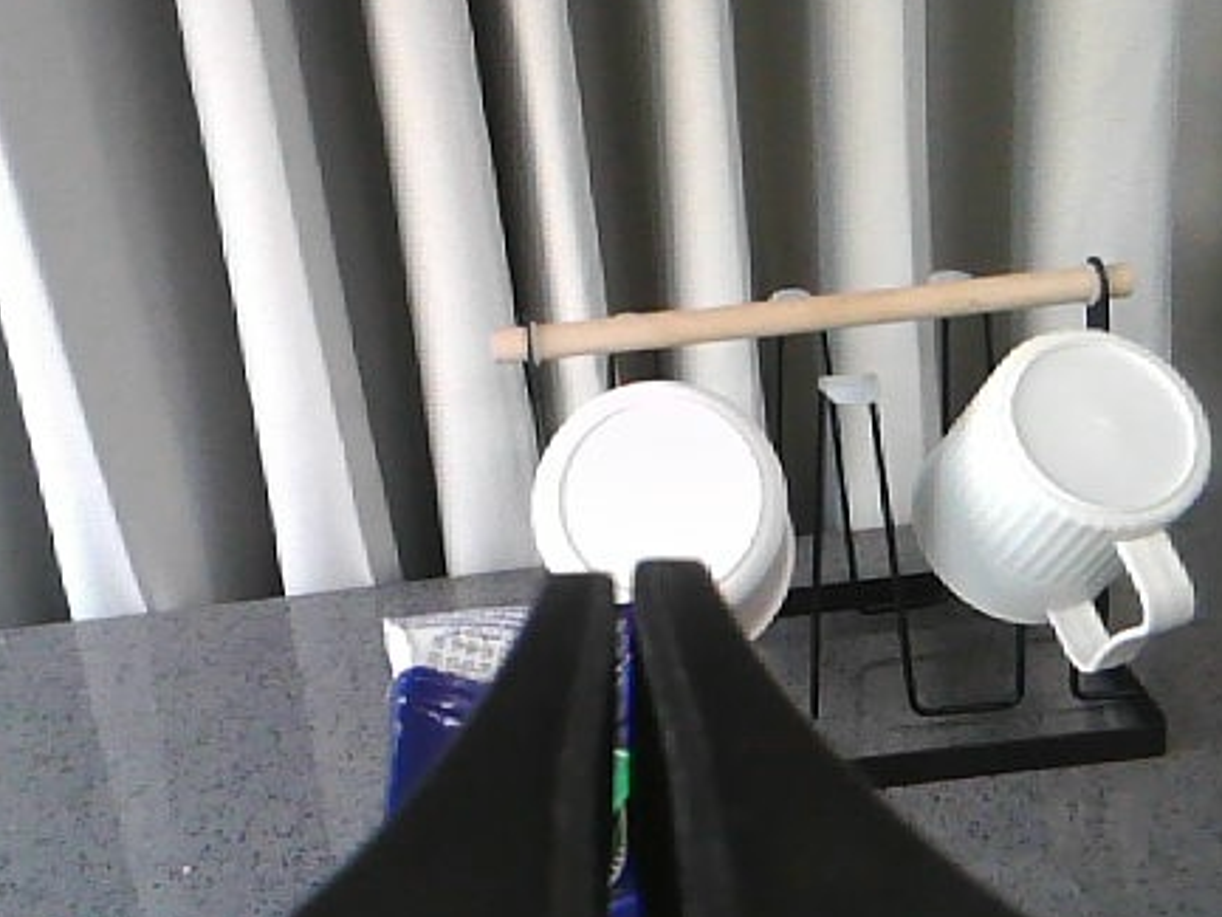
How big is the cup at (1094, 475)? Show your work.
Actual span: about 11.1 cm
Edge pixels: (1011, 618), (1162, 361)
Span in pixels = sqrt((1162 - 1011)^2 + (618 - 361)^2) = 298 px
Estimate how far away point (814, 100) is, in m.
0.64
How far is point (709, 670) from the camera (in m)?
0.09
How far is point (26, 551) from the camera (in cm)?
72.8
